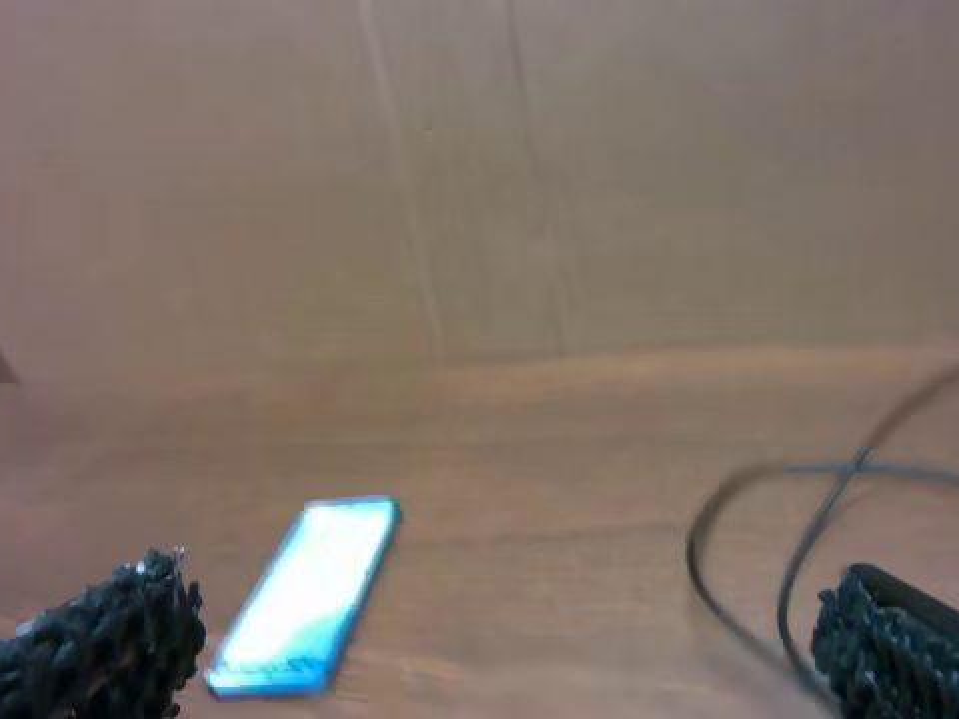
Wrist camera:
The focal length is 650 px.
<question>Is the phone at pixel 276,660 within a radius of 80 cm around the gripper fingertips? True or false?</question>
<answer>True.</answer>
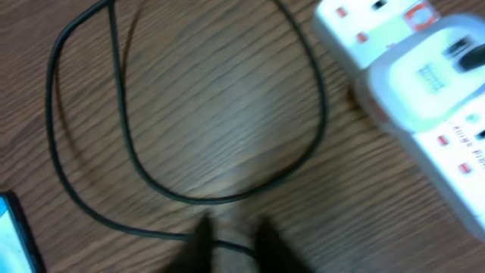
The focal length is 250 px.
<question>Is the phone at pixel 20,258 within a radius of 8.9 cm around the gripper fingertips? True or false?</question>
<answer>False.</answer>
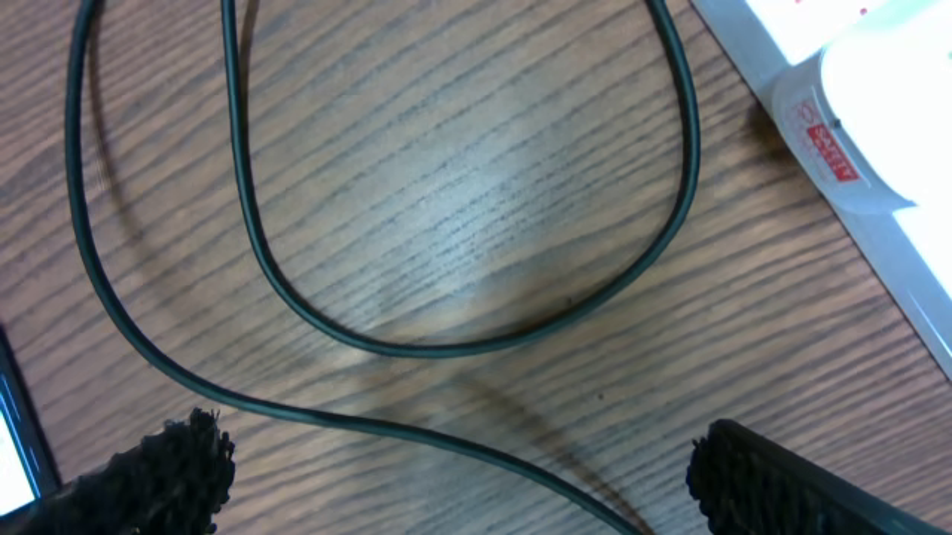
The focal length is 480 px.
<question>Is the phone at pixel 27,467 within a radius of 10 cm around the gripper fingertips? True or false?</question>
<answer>False.</answer>
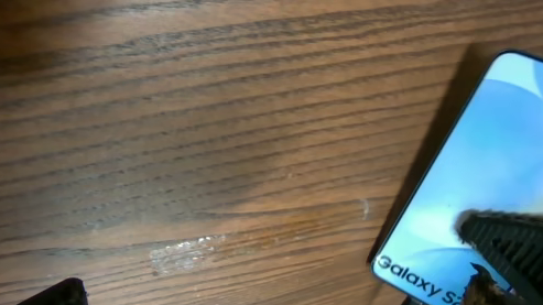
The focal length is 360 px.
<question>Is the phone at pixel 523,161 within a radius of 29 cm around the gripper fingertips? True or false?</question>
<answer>True.</answer>
